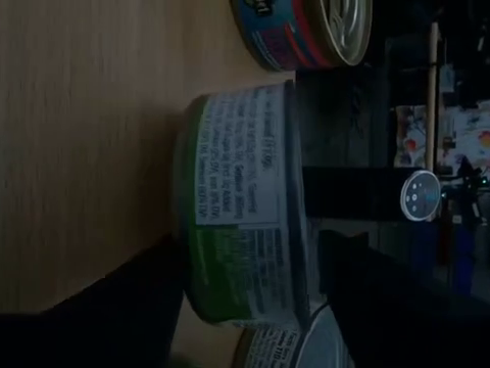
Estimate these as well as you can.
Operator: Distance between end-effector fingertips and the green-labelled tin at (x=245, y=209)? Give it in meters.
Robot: About 0.026 m.
